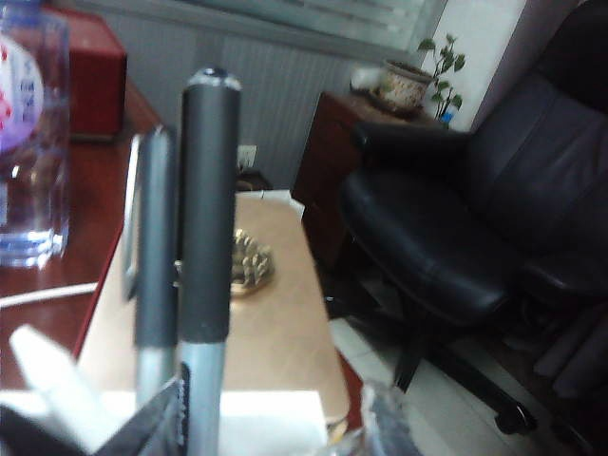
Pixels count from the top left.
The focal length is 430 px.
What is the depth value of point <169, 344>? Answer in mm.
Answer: Looks like 101 mm.
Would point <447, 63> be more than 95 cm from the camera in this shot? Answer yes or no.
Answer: yes
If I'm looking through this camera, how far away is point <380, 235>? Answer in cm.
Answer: Roughly 103.8 cm from the viewpoint.
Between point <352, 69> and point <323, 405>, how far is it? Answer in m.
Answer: Looks like 1.514 m.
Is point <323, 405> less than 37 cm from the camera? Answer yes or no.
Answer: yes
